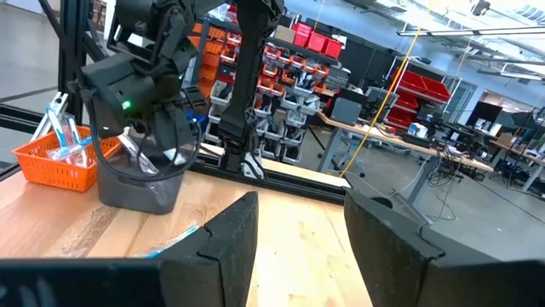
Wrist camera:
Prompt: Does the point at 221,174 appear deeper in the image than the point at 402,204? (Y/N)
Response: N.

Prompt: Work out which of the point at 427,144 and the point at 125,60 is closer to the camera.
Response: point at 125,60

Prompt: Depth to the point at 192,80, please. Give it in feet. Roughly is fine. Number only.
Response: 8

